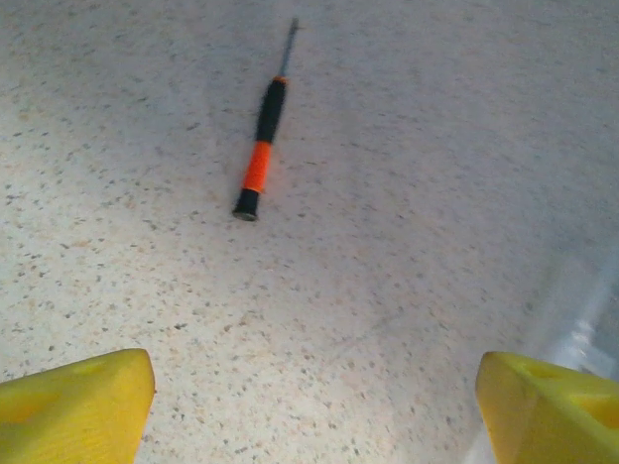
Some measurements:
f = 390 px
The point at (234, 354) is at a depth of 22.2cm.
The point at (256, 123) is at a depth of 24.7cm.
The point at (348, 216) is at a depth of 25.5cm.
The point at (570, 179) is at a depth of 31.7cm.
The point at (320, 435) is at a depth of 22.9cm.
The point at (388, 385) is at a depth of 24.6cm.
